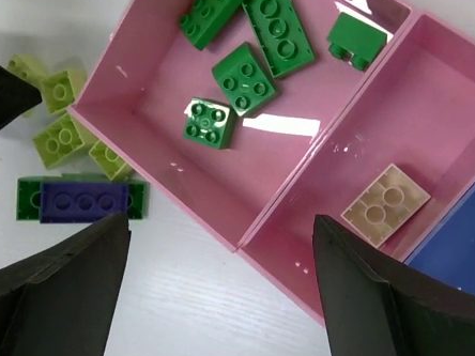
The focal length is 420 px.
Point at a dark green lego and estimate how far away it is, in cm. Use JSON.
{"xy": [243, 81], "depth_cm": 29.5}
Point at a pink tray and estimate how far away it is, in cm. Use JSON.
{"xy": [438, 108], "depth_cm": 27.3}
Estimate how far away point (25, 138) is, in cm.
38.9
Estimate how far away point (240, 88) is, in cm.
29.5
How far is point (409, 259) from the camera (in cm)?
22.2
